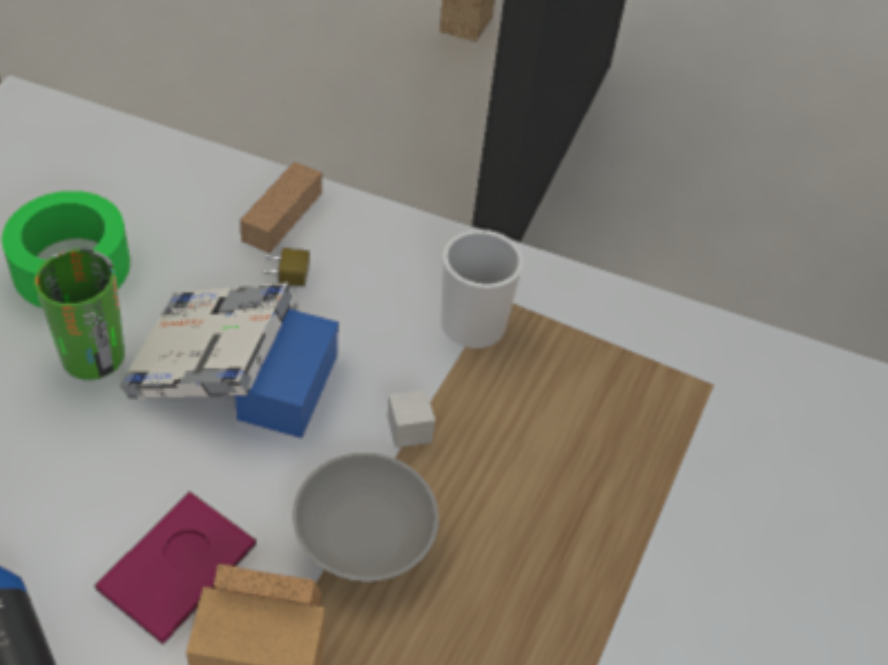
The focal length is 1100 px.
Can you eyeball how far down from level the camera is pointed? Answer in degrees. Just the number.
49

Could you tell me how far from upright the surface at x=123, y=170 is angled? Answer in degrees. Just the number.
90

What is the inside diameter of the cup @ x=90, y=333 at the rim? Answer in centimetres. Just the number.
5.9

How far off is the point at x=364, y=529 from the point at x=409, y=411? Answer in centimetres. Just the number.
10.3

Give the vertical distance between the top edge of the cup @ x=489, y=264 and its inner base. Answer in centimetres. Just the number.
8.2

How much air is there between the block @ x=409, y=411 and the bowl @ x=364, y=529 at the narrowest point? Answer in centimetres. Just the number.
3.1

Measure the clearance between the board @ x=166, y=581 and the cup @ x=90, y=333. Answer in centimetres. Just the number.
14.5

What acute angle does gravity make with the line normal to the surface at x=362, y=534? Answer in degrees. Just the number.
0

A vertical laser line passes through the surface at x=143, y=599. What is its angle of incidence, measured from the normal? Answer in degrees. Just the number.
0

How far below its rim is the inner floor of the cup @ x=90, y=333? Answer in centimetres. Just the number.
9.7

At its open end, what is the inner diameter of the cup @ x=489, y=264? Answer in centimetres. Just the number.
6.1

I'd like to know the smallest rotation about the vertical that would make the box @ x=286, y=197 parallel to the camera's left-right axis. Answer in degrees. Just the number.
64

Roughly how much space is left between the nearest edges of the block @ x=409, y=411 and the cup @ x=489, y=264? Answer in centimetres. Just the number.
8.1

